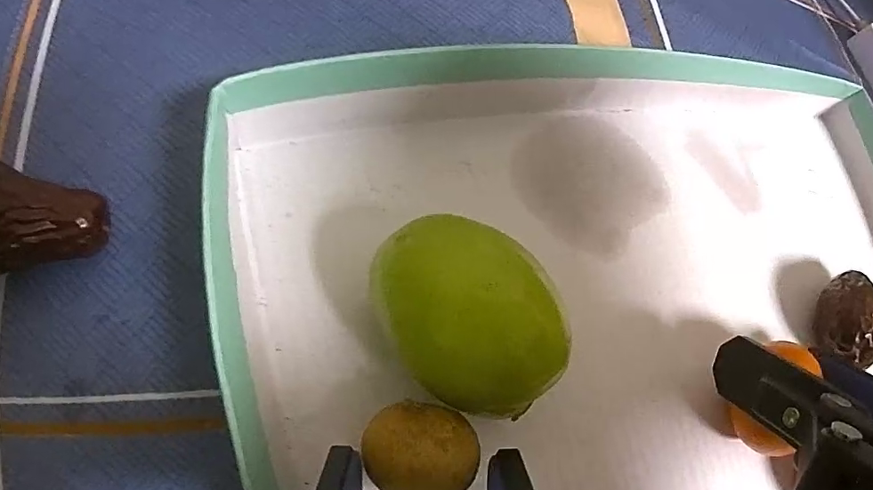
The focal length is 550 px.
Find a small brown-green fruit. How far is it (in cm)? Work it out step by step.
Location: (421, 452)
Endpoints: (360, 443), (479, 467)
Span in the image = sqrt((479 - 360)^2 + (467 - 443)^2) = 121 px
True span: about 2.6 cm
Distance = focal length * true span / span in the image = 550 * 2.6 / 121 = 11.8 cm
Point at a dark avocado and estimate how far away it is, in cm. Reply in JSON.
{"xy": [9, 218], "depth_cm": 10.3}
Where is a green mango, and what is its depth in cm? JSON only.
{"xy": [466, 315], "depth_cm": 10.8}
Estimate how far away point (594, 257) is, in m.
0.155
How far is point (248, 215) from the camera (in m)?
0.136
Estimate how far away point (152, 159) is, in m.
0.136
